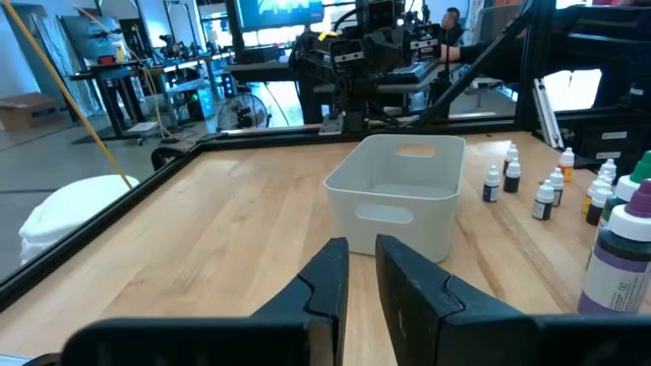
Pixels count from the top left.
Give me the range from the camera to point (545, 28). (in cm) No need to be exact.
About 62 cm

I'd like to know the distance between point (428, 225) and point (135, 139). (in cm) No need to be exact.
About 423 cm

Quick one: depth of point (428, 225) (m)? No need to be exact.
About 0.32 m

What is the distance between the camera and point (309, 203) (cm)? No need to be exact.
About 50 cm

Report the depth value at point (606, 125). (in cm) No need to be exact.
About 69 cm

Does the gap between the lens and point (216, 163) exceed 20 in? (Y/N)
Y

